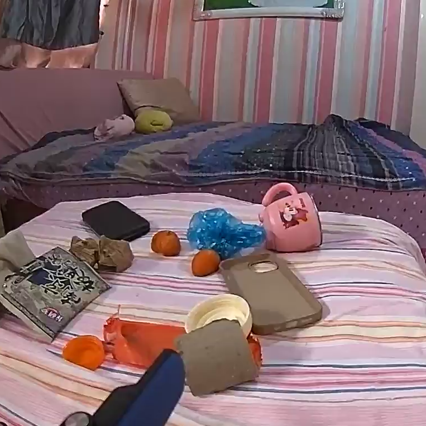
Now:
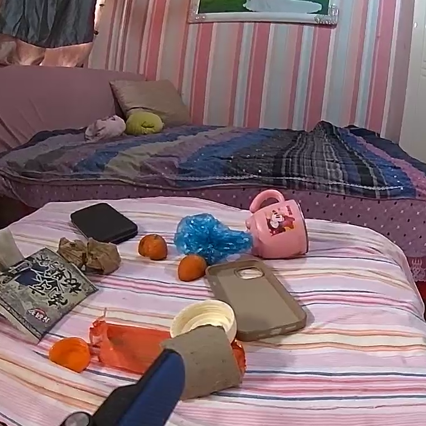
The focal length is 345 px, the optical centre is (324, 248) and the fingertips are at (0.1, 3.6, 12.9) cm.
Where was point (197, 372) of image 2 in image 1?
[212, 367]
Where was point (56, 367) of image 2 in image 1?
[70, 365]
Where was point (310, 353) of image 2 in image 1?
[327, 346]
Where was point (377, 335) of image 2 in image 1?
[394, 326]
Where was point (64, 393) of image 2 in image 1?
[79, 391]
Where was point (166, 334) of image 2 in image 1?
[181, 329]
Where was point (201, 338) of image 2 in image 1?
[216, 333]
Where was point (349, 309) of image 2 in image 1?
[365, 301]
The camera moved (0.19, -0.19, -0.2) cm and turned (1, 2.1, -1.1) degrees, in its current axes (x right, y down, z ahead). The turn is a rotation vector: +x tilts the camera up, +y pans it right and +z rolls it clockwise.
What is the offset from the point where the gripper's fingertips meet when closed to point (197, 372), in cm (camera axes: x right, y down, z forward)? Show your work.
Match in image 1: (212, 367)
Lens distortion: too large to triangulate
Depth ≈ 22.9 cm
Right of the camera ≈ -9.3 cm
Down from the camera ≈ 9.1 cm
Offset = (right, down, depth) − fingertips = (-9.3, 9.1, 22.9) − (0.1, 3.6, 12.9) = (-9.4, 5.5, 10.0) cm
Between the fingers? no
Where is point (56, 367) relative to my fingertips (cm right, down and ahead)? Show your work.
Match in image 1: (70, 365)
Lens distortion: too large to triangulate
Depth ≈ 20.6 cm
Right of the camera ≈ -22.0 cm
Down from the camera ≈ 9.7 cm
Offset = (right, down, depth) − fingertips = (-22.0, 9.7, 20.6) − (0.1, 3.6, 12.9) = (-22.1, 6.1, 7.7) cm
Between the fingers? no
